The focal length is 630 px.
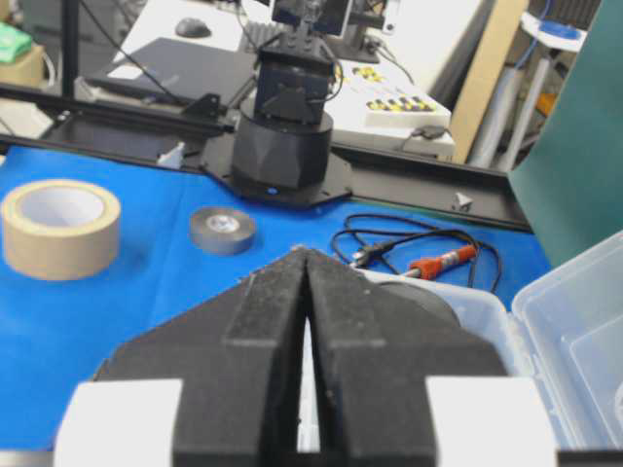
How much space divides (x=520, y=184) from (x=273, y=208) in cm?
37.6

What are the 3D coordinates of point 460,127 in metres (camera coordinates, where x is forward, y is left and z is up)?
(2.335, -0.566, 0.424)

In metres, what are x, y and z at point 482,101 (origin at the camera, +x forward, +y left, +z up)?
(2.272, -0.627, 0.507)

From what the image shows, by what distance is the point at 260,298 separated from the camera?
4.15 inches

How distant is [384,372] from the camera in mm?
81

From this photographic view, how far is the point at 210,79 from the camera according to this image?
3.584ft

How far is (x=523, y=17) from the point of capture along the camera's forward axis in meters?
2.157

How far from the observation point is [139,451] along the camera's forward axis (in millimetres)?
77

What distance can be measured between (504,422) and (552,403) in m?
0.431

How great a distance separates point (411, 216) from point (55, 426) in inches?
19.80

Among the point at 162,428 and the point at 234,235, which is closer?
the point at 162,428

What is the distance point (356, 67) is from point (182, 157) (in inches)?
27.88

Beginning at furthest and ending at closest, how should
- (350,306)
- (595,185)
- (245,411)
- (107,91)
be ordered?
(107,91), (595,185), (350,306), (245,411)

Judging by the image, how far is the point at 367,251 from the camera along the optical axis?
2.228 ft

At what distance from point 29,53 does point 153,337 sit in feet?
9.091

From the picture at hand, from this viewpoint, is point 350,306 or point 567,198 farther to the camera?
point 567,198

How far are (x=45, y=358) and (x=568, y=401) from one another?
1.313 feet

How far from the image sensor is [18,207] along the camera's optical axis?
1.819ft

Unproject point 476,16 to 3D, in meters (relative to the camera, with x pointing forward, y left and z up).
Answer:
(2.097, -0.560, 0.752)

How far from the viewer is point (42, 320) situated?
515mm

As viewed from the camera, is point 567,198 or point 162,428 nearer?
point 162,428

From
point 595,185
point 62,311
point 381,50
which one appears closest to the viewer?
point 62,311

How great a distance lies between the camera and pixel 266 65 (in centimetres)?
70.9
